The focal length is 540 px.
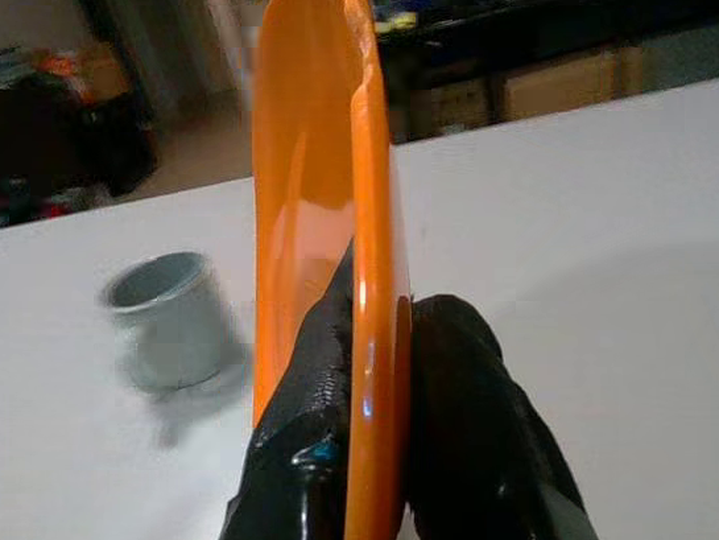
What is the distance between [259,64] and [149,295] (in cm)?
27.2

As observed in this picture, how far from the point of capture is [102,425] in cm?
37.5

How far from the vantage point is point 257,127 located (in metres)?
0.204

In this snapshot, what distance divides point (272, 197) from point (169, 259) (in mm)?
231

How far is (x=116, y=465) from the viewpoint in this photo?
0.339 metres

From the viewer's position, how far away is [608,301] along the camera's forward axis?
0.361 m

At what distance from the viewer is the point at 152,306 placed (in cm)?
34.6

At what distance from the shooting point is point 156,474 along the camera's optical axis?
32.4 cm

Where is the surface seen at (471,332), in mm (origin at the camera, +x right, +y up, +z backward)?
(16, -9, -78)

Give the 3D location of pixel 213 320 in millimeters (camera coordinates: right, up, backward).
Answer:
(-106, -37, -386)

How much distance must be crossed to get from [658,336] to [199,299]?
295mm

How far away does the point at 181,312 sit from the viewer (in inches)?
14.16

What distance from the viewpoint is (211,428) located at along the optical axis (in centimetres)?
34.7

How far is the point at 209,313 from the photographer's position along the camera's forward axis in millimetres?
381

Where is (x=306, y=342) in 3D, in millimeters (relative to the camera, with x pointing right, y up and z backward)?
(-7, -10, -72)
